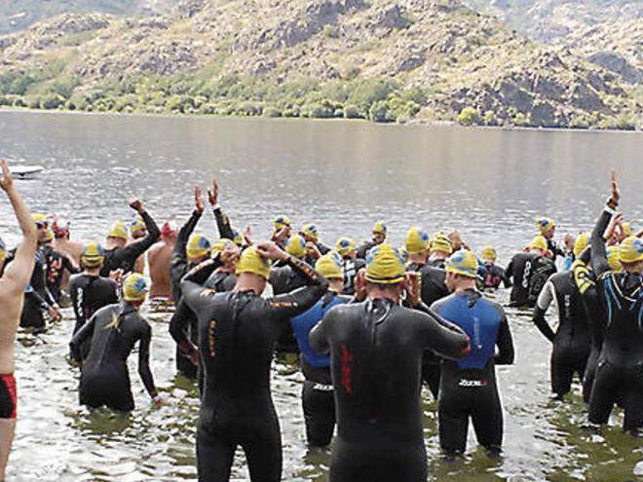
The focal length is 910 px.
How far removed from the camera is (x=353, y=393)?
7068 mm

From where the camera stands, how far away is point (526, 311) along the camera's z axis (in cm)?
2109

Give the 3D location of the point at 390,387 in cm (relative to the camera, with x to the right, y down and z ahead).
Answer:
(52, 111, 696)

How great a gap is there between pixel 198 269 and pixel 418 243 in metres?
5.23

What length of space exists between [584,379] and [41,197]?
4567 cm

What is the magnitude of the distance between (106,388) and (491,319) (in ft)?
16.9

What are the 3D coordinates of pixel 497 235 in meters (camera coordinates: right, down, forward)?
(8.49, -0.28, 44.36)

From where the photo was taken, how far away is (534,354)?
17.1 m

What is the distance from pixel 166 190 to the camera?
6103 centimetres

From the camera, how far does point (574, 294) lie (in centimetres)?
1311

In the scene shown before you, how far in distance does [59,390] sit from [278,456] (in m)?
6.34

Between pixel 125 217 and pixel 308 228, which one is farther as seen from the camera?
pixel 125 217

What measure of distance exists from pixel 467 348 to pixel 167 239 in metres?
13.1

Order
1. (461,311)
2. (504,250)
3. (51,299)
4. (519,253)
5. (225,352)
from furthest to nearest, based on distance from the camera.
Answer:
(504,250) → (519,253) → (51,299) → (461,311) → (225,352)

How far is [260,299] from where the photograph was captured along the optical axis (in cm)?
785

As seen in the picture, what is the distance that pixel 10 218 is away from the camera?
137 ft

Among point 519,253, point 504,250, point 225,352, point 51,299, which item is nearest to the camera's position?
point 225,352

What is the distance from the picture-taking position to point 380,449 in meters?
7.06

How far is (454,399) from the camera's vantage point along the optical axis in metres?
10.5

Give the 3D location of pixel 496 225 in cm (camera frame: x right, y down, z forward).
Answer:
(916, -82, 4812)

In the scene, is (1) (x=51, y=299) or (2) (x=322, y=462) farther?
(1) (x=51, y=299)

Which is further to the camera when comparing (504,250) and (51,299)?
(504,250)

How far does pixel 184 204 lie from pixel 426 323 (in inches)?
1866
